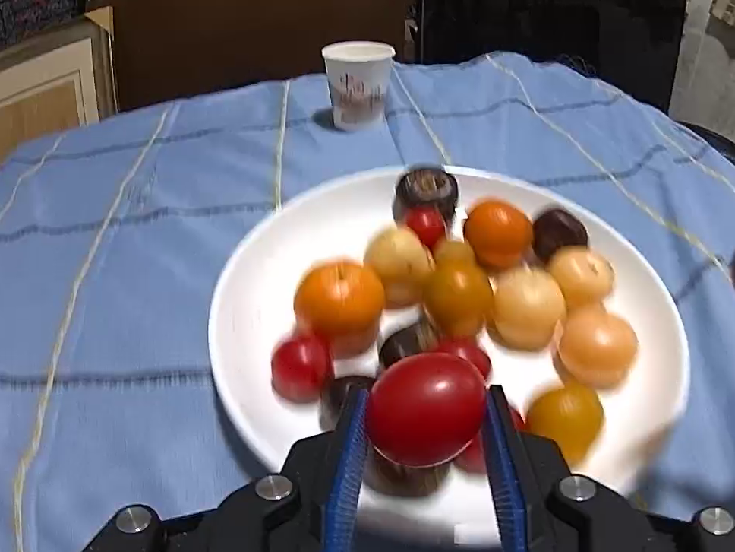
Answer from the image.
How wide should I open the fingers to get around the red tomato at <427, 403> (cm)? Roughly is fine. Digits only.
3

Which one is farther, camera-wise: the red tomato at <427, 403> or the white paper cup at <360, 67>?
white paper cup

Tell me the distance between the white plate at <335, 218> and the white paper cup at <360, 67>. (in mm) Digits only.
195

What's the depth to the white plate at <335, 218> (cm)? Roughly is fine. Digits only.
31

